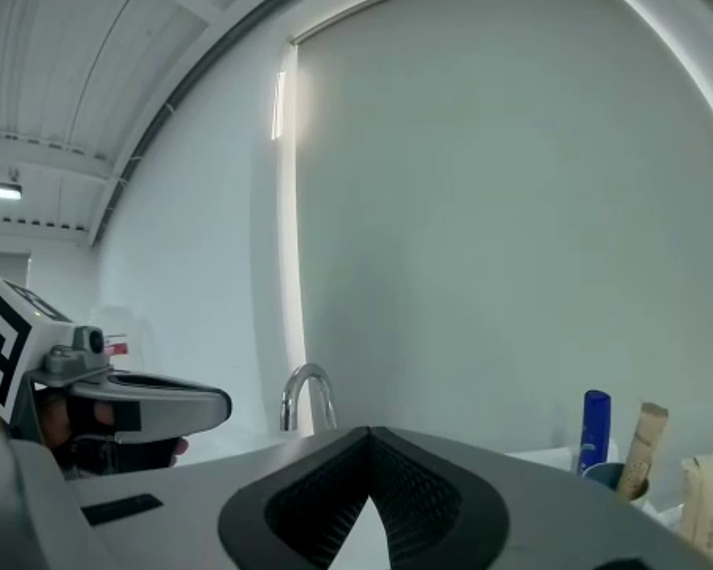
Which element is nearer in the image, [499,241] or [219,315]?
[499,241]

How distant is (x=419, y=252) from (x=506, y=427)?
46.8 centimetres

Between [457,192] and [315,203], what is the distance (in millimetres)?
415

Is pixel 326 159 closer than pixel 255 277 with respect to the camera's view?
No

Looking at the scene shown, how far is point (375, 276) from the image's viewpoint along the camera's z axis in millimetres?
612

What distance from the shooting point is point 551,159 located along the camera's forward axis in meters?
0.44

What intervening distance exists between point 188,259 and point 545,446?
1.19 meters

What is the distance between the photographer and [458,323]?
0.51 m

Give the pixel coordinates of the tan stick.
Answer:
(646, 447)

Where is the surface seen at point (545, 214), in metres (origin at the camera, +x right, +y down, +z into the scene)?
(0.426, -0.171, 0.444)

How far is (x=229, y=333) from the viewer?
2.040 feet

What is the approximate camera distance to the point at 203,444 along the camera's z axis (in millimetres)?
573

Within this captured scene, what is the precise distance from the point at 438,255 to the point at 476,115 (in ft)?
1.36

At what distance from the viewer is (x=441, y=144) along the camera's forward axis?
571mm

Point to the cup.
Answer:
(611, 479)

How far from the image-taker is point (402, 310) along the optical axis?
57.1 centimetres

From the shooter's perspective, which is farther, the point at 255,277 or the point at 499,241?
the point at 255,277

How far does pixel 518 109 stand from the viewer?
484 mm

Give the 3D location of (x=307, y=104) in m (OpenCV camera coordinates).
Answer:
(-0.197, -0.698, 0.813)
